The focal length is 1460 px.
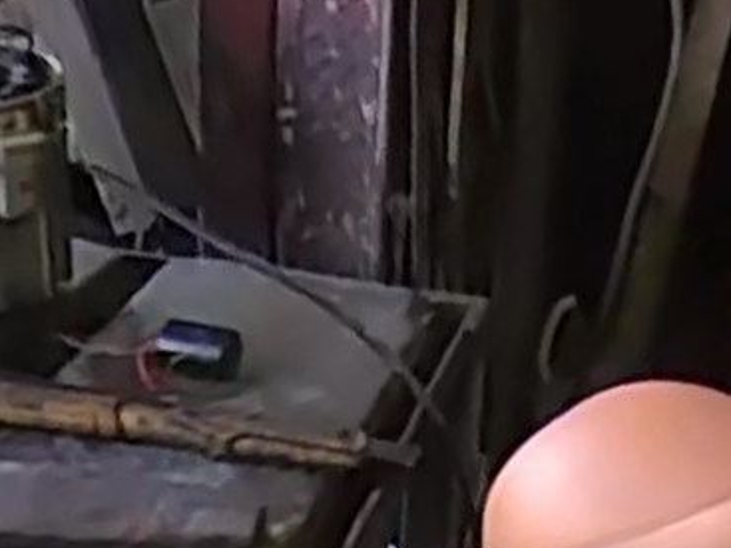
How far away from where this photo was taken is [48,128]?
2.718ft

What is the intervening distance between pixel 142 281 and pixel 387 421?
0.214 metres

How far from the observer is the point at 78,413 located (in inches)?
30.34

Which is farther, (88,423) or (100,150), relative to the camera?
(100,150)

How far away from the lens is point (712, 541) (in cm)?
36.0

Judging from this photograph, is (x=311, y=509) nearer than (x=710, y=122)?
Yes

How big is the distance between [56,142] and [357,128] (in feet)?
0.843

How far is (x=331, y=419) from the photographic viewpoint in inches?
32.09

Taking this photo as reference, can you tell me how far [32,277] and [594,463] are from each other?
0.445 metres

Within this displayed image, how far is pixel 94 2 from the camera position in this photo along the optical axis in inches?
43.70

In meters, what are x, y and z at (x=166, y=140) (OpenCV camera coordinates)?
(-0.151, -0.101, 1.127)

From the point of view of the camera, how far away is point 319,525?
2.376ft

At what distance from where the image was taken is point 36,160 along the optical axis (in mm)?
805

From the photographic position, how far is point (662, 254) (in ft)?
4.673

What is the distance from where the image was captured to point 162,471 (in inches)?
28.43

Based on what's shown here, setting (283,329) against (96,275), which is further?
(96,275)

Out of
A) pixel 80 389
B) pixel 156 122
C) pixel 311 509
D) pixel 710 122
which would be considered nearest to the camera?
pixel 311 509

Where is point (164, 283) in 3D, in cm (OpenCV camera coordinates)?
(-12.7, 0.6, 93.6)

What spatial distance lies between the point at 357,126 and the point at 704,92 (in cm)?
46.2

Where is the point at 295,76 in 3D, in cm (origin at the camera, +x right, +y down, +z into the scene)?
(-4.9, -13.9, 103.8)

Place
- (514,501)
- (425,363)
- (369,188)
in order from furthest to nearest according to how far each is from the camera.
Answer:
(369,188) → (425,363) → (514,501)

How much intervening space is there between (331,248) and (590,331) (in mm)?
433

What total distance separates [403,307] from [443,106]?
0.480 feet
